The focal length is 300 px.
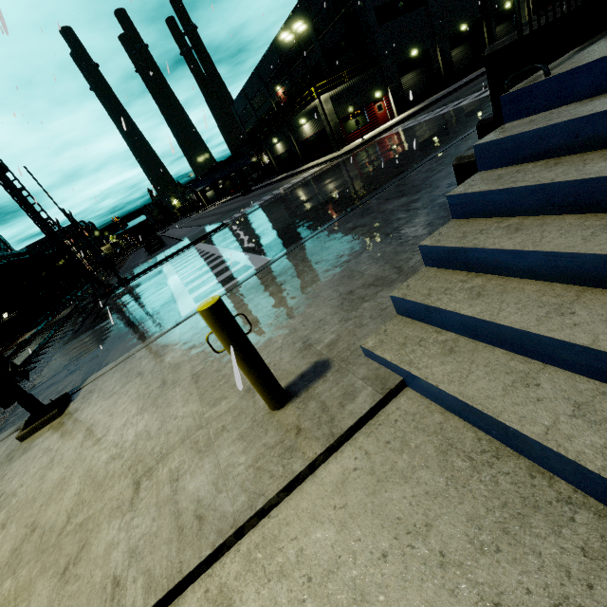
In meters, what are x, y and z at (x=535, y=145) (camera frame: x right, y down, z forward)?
(1.95, -1.33, 2.55)

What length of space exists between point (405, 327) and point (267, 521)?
6.09 ft

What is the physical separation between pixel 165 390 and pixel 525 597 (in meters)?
4.08

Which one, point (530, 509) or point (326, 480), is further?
point (326, 480)

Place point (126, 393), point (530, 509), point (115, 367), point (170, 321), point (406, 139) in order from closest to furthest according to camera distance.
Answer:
point (530, 509) → point (126, 393) → point (115, 367) → point (170, 321) → point (406, 139)

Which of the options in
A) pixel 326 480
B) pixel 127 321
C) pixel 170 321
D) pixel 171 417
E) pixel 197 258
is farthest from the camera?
pixel 197 258

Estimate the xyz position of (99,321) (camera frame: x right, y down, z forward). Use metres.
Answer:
(-8.76, 0.75, 13.01)

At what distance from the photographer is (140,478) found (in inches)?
114

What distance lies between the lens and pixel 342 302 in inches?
157

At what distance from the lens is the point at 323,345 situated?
335cm

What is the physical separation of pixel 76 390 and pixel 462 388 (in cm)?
676

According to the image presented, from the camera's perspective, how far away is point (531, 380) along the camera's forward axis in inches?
71.4

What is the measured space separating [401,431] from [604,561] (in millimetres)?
1086

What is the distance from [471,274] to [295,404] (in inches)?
75.0

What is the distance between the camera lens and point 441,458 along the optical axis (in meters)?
1.92

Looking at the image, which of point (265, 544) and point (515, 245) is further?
point (515, 245)

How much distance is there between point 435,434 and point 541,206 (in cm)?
189

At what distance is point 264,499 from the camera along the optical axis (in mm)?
2129

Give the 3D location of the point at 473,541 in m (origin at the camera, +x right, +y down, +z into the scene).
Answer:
(0.85, 1.19, 1.52)

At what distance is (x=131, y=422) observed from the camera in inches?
153

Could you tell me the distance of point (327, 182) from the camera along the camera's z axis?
53.7 ft

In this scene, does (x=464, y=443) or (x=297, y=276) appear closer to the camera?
(x=464, y=443)

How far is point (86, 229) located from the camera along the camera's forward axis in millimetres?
18250
